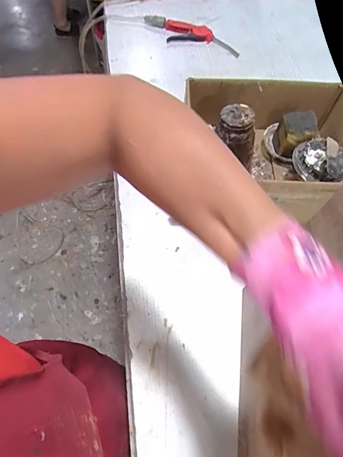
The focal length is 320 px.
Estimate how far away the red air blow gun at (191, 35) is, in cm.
87.9
